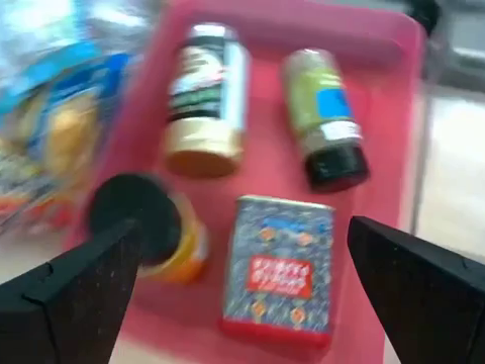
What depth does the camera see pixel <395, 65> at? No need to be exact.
The camera is 0.26 meters from pixel <395, 65>.
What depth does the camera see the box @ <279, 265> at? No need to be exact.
The camera is 0.20 meters from the box @ <279, 265>.
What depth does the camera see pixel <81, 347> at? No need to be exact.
The camera is 0.07 meters from pixel <81, 347>.
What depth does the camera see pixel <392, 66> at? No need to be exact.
The camera is 0.27 meters from pixel <392, 66>.
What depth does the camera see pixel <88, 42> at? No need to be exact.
The camera is 0.21 meters from pixel <88, 42>.
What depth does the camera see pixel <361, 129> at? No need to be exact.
The camera is 0.28 meters from pixel <361, 129>.
